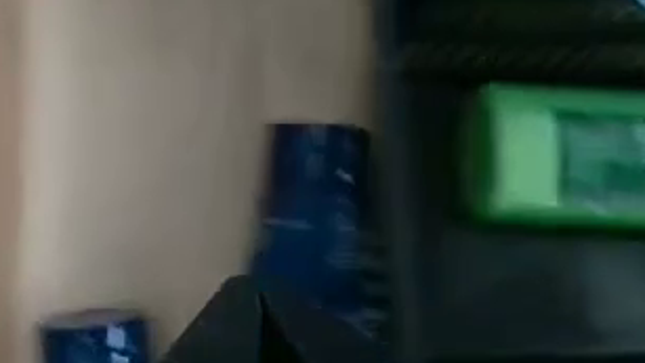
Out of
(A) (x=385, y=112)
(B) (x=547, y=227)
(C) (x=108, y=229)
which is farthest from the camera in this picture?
(B) (x=547, y=227)

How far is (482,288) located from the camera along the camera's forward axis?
20.6 centimetres

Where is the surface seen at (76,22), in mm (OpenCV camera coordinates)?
(-73, -48, 196)

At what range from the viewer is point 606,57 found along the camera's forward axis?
206 mm

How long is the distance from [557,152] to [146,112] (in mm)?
112

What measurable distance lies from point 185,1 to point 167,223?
69mm

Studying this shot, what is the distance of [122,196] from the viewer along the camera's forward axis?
19.0 cm

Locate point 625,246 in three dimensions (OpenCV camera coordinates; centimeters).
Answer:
(8.7, 1.9, 21.9)

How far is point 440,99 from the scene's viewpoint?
21.5cm

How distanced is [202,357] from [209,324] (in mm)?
10

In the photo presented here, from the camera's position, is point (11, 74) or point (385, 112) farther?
point (11, 74)

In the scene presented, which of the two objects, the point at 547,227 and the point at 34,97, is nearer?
the point at 34,97

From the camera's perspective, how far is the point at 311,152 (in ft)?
0.58

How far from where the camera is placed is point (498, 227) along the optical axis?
21.1cm

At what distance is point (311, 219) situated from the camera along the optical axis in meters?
0.18

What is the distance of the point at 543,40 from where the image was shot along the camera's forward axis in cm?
19.9

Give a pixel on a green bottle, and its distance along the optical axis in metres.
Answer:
[616, 156], 0.195 metres

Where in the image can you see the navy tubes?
(314,225)

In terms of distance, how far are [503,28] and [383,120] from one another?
53 millimetres
